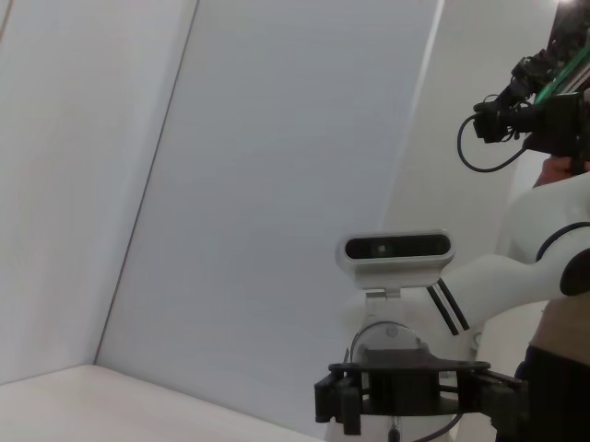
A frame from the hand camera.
How far back from the lens is the surface at [380, 181]?
The surface at [380, 181] sits about 0.851m away.
Find the distance between the surface at [209, 324] and the camera.
I'd estimate 0.858m.
camera to the surface at [301, 128] distance pls
About 0.875m.
